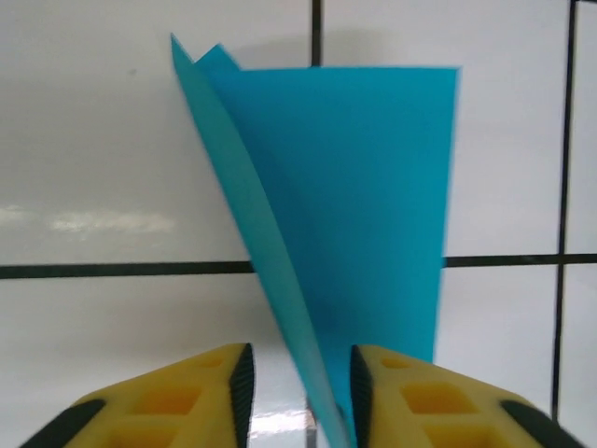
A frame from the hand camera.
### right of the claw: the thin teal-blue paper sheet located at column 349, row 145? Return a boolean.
true

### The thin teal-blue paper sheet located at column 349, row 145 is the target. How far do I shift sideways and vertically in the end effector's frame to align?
right: 15 mm and up: 43 mm

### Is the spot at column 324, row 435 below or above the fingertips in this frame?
below

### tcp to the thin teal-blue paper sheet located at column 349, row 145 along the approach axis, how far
49 mm

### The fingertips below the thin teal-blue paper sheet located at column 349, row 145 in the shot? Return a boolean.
true

